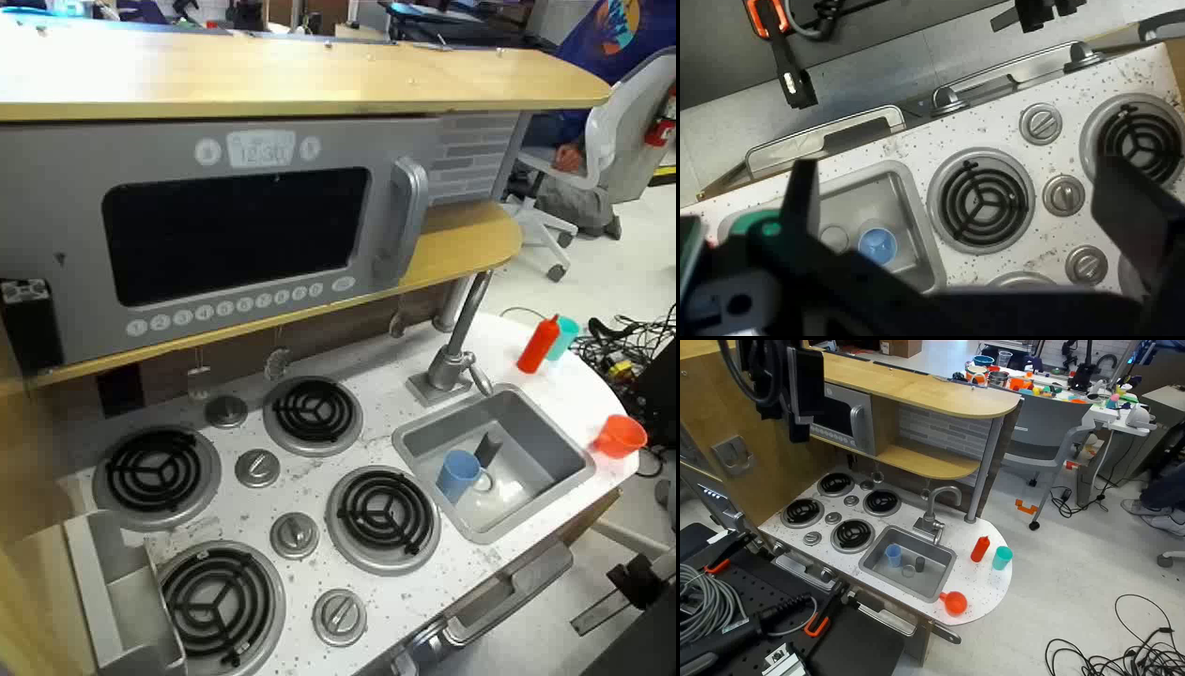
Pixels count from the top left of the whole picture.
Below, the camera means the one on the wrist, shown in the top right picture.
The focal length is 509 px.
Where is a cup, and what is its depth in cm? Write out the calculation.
Pixel: (877, 245)
Edges: (862, 235), (895, 254)
Size in the image = √((895 − 862)² + (254 − 235)²) = 38 px
Physical size ≈ 5.3 cm
Distance = focal length × physical size / size in the image = 509 × 5.3 / 38 = 71.0 cm
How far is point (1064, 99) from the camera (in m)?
0.623
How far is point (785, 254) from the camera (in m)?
0.104
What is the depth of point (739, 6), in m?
0.483
